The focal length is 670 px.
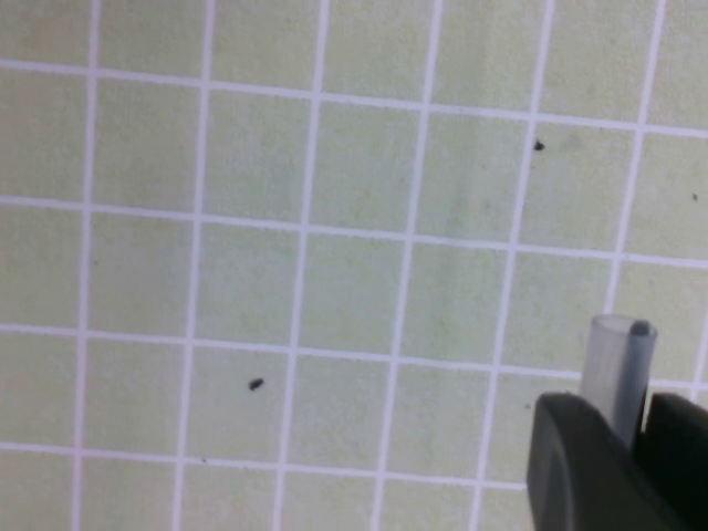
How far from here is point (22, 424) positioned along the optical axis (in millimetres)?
262

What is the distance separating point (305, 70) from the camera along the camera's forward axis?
24.3 centimetres

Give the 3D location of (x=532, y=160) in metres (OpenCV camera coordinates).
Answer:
(0.068, -0.042, 0.249)

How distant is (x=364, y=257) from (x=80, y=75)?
0.12 meters

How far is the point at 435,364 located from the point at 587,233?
0.08 metres

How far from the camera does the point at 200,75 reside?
0.795 ft

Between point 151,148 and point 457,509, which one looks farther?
point 457,509

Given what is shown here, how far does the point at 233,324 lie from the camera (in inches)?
10.10

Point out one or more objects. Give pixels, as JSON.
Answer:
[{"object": "cap", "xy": [621, 356]}]

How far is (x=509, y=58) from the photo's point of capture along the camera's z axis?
243 millimetres

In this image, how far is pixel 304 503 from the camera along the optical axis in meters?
0.27

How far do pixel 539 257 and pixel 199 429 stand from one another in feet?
0.48

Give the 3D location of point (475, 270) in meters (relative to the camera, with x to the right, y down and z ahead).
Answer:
(0.048, -0.002, 0.255)

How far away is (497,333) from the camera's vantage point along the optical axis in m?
0.26

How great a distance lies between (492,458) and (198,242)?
14.3 centimetres

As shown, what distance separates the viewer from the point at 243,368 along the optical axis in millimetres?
259
